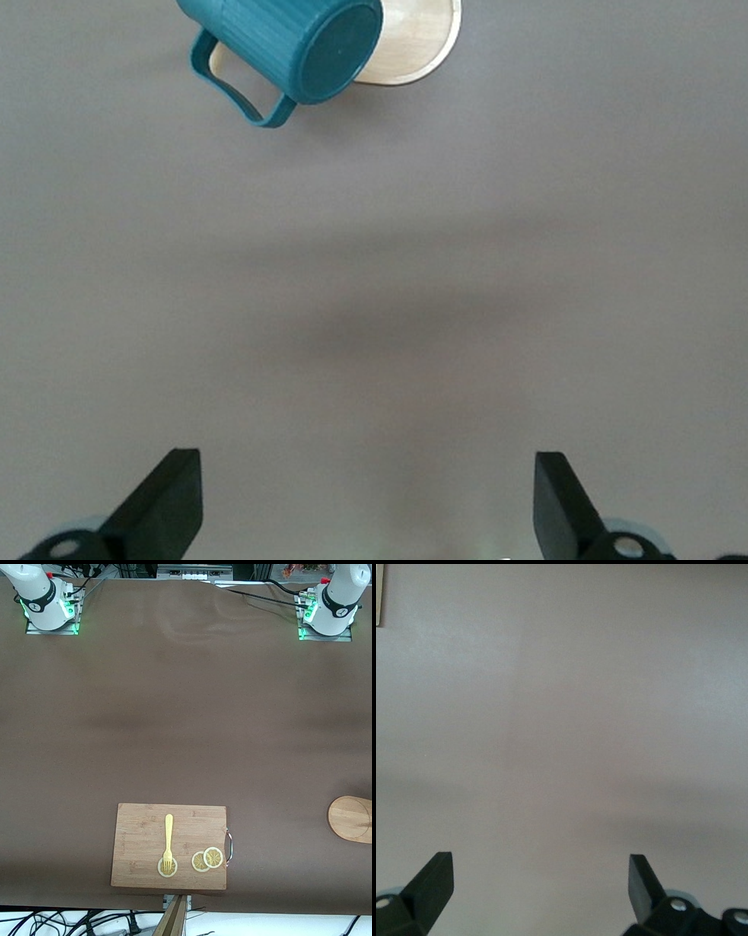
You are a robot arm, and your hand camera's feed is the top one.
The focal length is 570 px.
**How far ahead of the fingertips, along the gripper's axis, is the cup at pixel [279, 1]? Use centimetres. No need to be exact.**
16 cm

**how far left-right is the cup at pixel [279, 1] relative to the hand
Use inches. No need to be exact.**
left: 2 in

